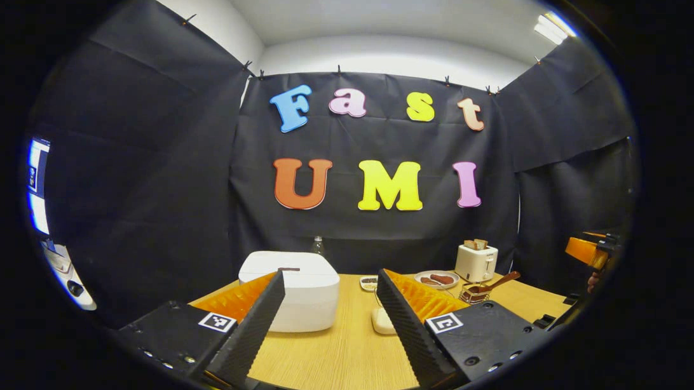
(1) What distance is the point at (417,259) from the camera at in centimeters?
Solution: About 96.2 centimetres
(2) Compute the depth of the point at (327,34) in camera coordinates. Measure in centimeters.
Solution: About 179.5 centimetres
(3) Work out how far the point at (327,34) is from the point at (307,162). Measure in centimeters.
Solution: About 225.0 centimetres
(4) Give me the range from the camera to the point at (369,40). Measure in centimeters.
Solution: About 160.1 centimetres
(5) What distance is the point at (441,176) from the camera at in centimeters?
Solution: About 99.5 centimetres
(6) Compute the depth of the point at (286,81) in camera coordinates. Measure in centimeters.
Solution: About 105.7 centimetres
(7) What is the depth value of the point at (307,162) in centimeters?
Solution: About 103.1 centimetres
(8) what is distance of the point at (281,102) to the camera
Measure in centimeters.
Solution: About 104.9 centimetres
